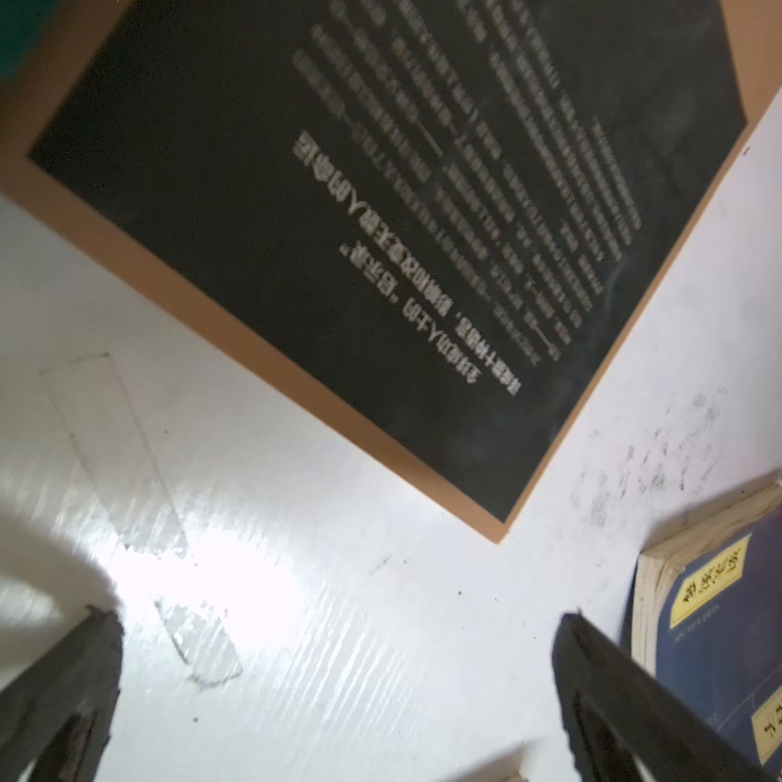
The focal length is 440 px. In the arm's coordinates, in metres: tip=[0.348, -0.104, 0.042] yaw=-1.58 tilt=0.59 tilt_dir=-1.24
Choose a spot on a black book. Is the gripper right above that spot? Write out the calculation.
Black book: at (390, 238)
Spot straight below the gripper: (282, 561)
Error right in the image ≈ 0.019 m
Error up in the image ≈ 0.078 m
Image right, in the arm's axes = (cos(yaw), sin(yaw)) = (cos(-1.58), sin(-1.58)) = (-0.009, -1.000)
Image up, in the arm's axes = (-sin(yaw), cos(yaw)) = (1.000, -0.009)
Move = error right * image right + error up * image up = 0.019 * (-0.009, -1.000) + 0.078 * (1.000, -0.009) = (0.078, -0.020) m
Target = tip + move = (0.348, -0.104) + (0.078, -0.020) = (0.426, -0.124) m
Length of the move = sqrt(0.078^2 + (-0.020)^2) = 0.081 m
Lined up (within 0.02 m)? 0.081 >= 0.02, so no
